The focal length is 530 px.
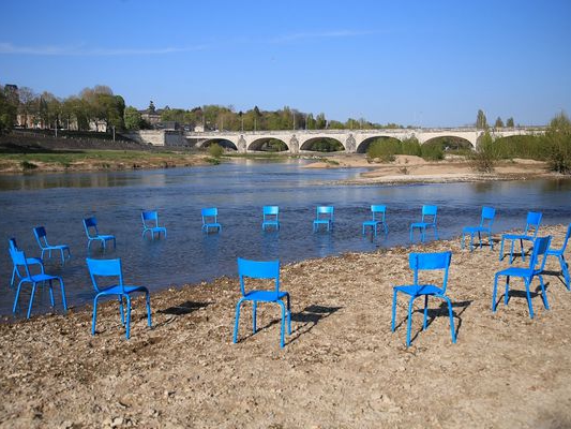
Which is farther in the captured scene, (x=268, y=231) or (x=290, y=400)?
(x=268, y=231)

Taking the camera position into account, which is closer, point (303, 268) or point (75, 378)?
point (75, 378)

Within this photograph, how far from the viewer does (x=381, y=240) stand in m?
18.4

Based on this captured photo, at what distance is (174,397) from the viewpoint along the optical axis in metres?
6.15

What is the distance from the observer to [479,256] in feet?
46.3

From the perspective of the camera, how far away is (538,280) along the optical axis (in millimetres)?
11246

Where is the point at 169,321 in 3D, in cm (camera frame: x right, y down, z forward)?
(-199, 183, 908)

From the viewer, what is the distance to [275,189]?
44372 mm

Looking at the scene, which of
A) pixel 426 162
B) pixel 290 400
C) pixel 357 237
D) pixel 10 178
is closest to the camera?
pixel 290 400

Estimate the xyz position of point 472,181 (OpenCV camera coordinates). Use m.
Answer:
(17.54, -3.06, 49.59)

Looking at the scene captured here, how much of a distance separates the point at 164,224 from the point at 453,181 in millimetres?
33854

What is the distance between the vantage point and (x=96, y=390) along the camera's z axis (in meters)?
6.34

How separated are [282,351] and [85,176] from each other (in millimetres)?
57051

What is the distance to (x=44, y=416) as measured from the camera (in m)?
5.75

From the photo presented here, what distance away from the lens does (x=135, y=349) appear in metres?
7.72

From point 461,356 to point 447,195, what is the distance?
3106 centimetres

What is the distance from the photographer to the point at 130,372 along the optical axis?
22.4ft

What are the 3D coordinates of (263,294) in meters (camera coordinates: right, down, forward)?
(-0.35, 1.23, 8.13)

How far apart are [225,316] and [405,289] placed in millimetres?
3118

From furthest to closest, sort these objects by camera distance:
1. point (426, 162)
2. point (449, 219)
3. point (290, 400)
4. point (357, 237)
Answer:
1. point (426, 162)
2. point (449, 219)
3. point (357, 237)
4. point (290, 400)

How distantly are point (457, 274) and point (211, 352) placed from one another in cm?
679

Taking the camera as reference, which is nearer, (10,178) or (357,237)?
(357,237)

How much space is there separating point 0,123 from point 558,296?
8253 centimetres
